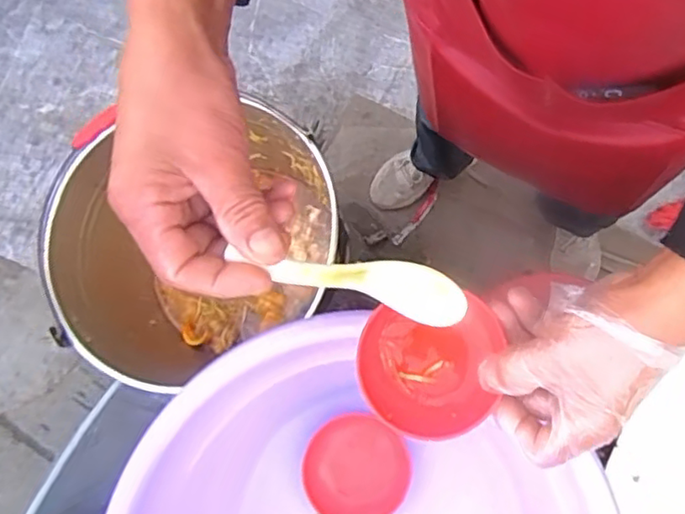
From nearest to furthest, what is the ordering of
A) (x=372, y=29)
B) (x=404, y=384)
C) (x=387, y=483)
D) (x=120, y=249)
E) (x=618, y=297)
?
(x=618, y=297) → (x=404, y=384) → (x=387, y=483) → (x=120, y=249) → (x=372, y=29)

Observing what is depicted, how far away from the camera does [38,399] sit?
1432mm

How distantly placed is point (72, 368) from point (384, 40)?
0.993 m

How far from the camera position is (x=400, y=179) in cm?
128.9

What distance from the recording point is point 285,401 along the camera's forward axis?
57.7 cm

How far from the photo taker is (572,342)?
0.322 metres

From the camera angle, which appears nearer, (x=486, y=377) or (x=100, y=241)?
(x=486, y=377)

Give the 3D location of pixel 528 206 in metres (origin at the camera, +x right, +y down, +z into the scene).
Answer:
(0.390, -0.105, 1.246)

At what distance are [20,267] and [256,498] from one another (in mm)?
1094

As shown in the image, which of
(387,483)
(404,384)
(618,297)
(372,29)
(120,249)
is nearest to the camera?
(618,297)

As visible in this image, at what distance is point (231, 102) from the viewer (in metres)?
0.312

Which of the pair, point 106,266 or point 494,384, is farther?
point 106,266

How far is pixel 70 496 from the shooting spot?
38.43 inches

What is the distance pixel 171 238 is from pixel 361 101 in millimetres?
1145

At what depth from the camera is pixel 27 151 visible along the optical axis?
5.001 ft

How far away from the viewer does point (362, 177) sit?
1354mm

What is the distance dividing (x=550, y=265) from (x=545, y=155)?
1.749 feet

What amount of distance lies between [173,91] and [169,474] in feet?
1.016

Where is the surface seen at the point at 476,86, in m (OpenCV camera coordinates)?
(0.151, -0.190, 0.667)

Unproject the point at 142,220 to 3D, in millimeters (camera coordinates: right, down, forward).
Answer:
(-93, -18, 317)

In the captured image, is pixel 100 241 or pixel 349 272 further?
pixel 100 241

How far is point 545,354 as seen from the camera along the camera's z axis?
13.02 inches

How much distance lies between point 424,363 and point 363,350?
40mm
